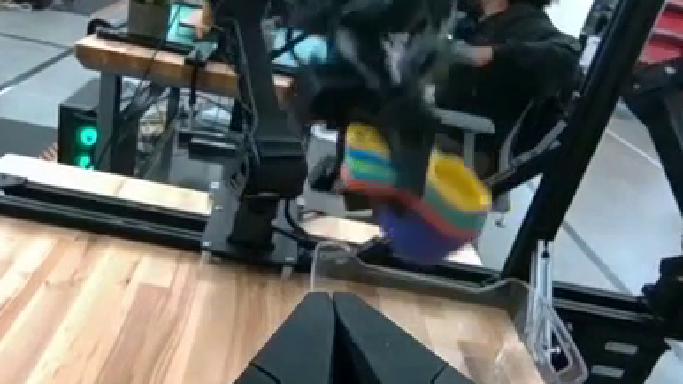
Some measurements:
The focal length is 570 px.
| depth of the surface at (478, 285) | 819 millimeters |
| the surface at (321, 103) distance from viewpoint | 484 millimeters |
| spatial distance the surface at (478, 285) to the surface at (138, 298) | 462 millimeters |
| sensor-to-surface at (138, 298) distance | 631 millimeters |
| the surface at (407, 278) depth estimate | 793 millimeters |
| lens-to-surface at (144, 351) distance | 556 millimeters |
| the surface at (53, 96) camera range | 3695 millimeters |
